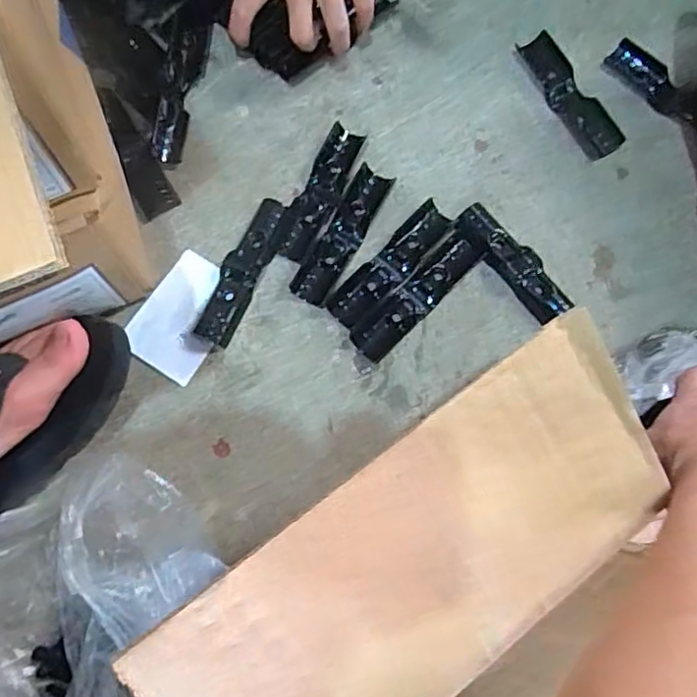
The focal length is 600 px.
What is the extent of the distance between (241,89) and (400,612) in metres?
0.462

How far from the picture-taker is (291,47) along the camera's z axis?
543 millimetres

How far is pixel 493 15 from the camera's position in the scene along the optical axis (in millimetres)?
564

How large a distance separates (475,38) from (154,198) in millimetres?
329

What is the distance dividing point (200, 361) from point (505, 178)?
30.5cm

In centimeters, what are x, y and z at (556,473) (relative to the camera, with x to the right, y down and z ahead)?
(10.4, 6.3, 30.1)

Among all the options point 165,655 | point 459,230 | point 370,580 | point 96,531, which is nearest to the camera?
point 165,655

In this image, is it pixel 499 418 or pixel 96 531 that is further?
pixel 96 531

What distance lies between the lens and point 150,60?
21.75 inches

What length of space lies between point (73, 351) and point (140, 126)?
24.6 cm

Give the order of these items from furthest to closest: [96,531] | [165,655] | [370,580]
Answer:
[96,531] → [370,580] → [165,655]

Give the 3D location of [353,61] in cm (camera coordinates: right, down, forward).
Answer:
(0.5, -26.4, 55.5)

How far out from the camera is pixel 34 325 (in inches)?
17.19

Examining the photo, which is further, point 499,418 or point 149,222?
point 149,222

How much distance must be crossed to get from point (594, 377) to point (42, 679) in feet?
1.349

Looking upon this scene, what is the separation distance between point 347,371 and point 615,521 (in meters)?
0.230

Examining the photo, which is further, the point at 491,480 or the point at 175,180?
the point at 175,180

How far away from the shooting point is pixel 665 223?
520 millimetres

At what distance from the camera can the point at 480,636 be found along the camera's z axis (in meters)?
0.299

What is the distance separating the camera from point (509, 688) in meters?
0.357

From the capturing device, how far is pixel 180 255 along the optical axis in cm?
50.7

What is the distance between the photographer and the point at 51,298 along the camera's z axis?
41.5cm

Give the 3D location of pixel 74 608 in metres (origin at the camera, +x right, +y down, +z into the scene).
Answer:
(-0.195, 0.184, 0.428)
